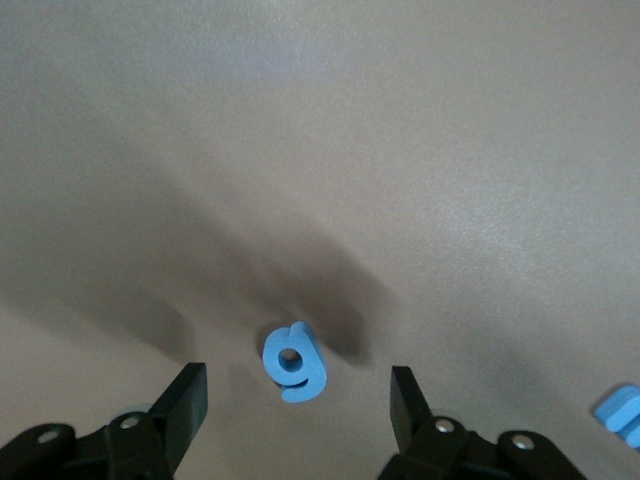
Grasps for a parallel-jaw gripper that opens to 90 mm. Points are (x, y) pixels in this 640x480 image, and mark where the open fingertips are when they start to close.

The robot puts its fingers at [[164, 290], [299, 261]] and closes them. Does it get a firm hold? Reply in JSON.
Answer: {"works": false, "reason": "misses"}

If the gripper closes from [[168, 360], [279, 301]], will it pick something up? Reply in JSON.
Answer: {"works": false, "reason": "misses"}

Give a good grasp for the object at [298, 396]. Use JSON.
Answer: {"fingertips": [[248, 380], [346, 345]]}

